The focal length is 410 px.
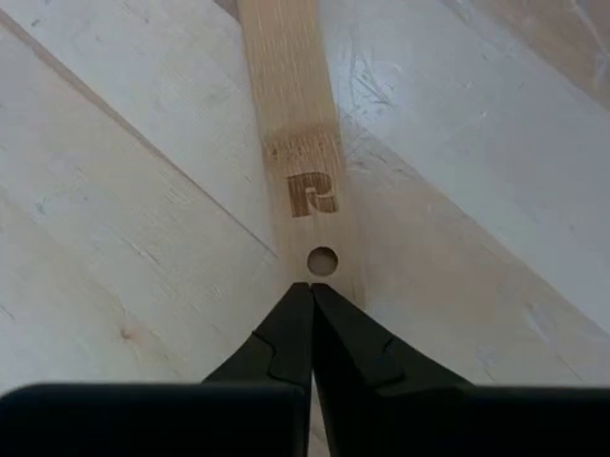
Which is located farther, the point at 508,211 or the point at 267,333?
the point at 508,211

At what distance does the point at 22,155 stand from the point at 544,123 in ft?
0.48

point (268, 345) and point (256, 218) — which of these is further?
point (256, 218)

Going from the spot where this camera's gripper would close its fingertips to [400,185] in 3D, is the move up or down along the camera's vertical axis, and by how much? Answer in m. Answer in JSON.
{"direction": "up", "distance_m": 0.030}

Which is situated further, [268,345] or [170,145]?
[170,145]

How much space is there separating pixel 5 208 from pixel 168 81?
0.06m

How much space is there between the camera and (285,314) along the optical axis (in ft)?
0.28

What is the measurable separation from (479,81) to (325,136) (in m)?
0.04

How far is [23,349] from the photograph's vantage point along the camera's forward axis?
120 mm

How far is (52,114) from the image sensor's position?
118 mm

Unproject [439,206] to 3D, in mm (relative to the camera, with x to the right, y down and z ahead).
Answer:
(36, -6, 114)

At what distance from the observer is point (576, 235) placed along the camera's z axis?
0.11 metres

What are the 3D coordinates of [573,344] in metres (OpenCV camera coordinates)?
(0.070, 0.030, 0.113)

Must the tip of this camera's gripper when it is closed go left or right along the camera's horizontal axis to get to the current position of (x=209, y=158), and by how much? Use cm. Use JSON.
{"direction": "left", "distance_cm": 2.9}

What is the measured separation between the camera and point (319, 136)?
4.26 inches

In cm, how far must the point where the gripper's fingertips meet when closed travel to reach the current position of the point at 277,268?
1.4

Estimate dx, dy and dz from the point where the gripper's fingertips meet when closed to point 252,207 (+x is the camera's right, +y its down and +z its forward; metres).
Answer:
(-0.017, -0.025, 0.006)

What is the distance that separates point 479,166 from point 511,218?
16mm

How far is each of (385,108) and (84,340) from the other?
0.361 ft

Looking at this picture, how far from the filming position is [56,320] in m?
0.12

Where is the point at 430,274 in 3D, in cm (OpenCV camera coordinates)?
(3.3, 1.2, 11.4)

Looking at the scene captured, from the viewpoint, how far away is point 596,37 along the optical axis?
11.1cm

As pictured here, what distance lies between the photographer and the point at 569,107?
4.39 inches

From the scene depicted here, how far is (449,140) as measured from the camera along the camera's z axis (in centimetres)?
11.3
